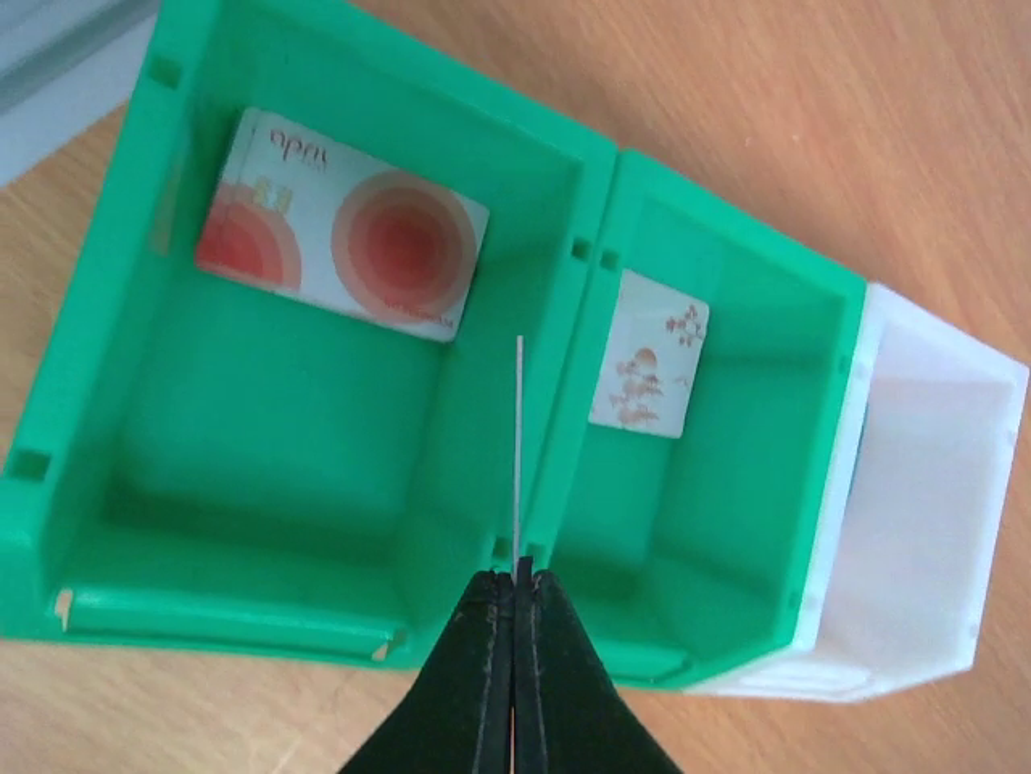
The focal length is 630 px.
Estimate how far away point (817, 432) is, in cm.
23.4
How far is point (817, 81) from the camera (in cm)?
33.5
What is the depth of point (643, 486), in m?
0.290
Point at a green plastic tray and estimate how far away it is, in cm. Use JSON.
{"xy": [248, 471], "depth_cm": 21.8}
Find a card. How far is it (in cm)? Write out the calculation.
Pixel: (656, 334)
Endpoints: (634, 431), (668, 287)
Size in pixels = √((668 - 634)² + (431 - 287)²) = 148 px
Real size ≈ 6.6 cm
Depth = focal length · real size / size in pixels = 630 · 6.6 / 148 = 28.1 cm
